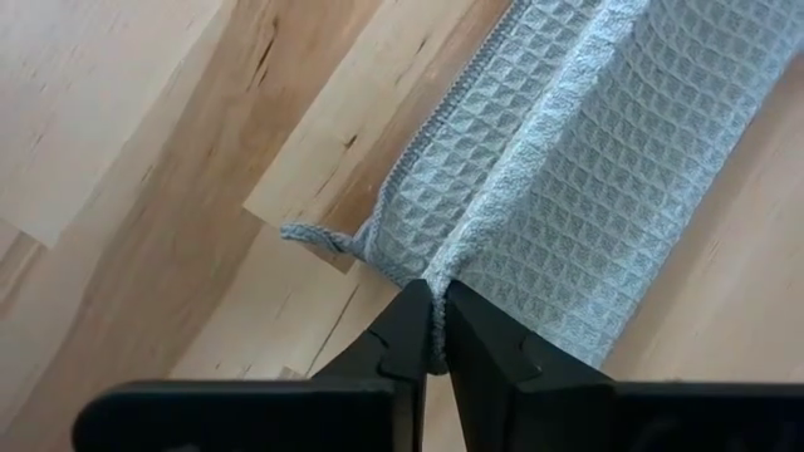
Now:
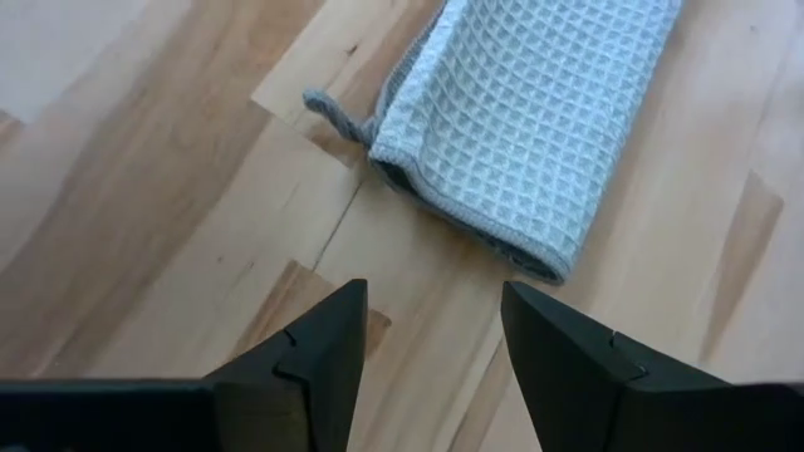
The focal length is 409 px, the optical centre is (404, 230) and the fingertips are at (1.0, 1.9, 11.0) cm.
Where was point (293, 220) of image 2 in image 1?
[288, 324]
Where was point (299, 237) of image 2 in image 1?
[292, 343]
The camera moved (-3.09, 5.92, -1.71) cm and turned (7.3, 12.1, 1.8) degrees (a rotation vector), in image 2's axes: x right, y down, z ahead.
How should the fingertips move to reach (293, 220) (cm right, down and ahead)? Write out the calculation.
In image 1: (288, 324)
Lens distortion: small
Without the rotation = (288, 324) rotated by (-7.3, -12.1, -1.8) degrees = (184, 398)
Disparity in y = 398 − 220 = 178 px
Pixels from centre = 398 − 230 = 168 px
Depth = (focal length × move down − pixels from centre × move ahead) / disparity = (409 × 5.92 − 168 × (-1.71)) / 178 = (2421.28 − (-287.28)) / 178 = 2708.56 / 178 = 15.2 cm
Right of the camera = (x − centre x) × depth / focal length = (293 − 404) × 15.2 / 409 = -4.1 cm
Down from the camera = (y − centre y) × depth / focal length = (220 − 230) × 15.2 / 409 = -0.4 cm
From the fingertips = (right, down, depth) − fingertips = (-4.1, -0.4, 15.2) − (1.0, 1.9, 11.0) = (-5.1, -2.3, 4.2) cm
Is that point where the fingertips would close? no
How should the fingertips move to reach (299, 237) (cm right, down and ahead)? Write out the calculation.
In image 1: (292, 343)
Lens distortion: small
Without the rotation = (292, 343) rotated by (-7.3, -12.1, -1.8) degrees = (189, 420)
Disparity in y = 420 − 237 = 183 px
Pixels from centre = 420 − 230 = 190 px
Depth = (focal length × move down − pixels from centre × move ahead) / disparity = (409 × 5.92 − 190 × (-1.71)) / 183 = (2421.28 − (-324.9)) / 183 = 2746.18 / 183 = 15.0 cm
Right of the camera = (x − centre x) × depth / focal length = (299 − 404) × 15.0 / 409 = -3.9 cm
Down from the camera = (y − centre y) × depth / focal length = (237 − 230) × 15.0 / 409 = 0.3 cm
From the fingertips = (right, down, depth) − fingertips = (-3.9, 0.3, 15.0) − (1.0, 1.9, 11.0) = (-4.9, -1.6, 4.0) cm
Is that point where the fingertips would close? no
